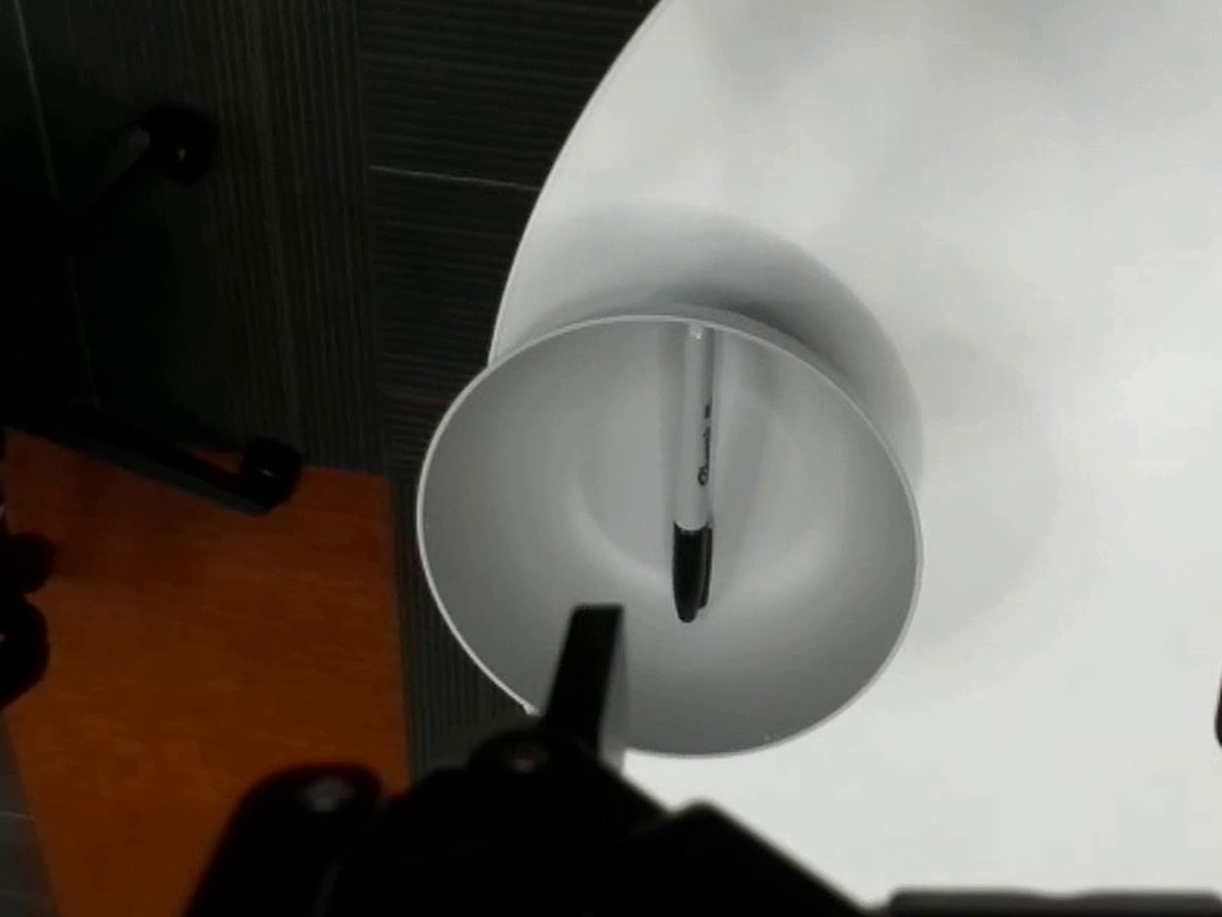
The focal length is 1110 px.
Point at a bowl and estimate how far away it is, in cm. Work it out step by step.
Position in the image: (779, 663)
Opposite edges: (667, 315), (667, 754)
Size in the image = 754 − 315 = 439 px
True size ≈ 16.0 cm
Depth = focal length × true size / size in the image = 1110 × 16.0 / 439 = 40.5 cm
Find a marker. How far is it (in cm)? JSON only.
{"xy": [696, 445], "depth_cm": 39.4}
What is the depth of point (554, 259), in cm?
40.2
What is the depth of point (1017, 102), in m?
0.353
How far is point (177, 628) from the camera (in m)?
1.491
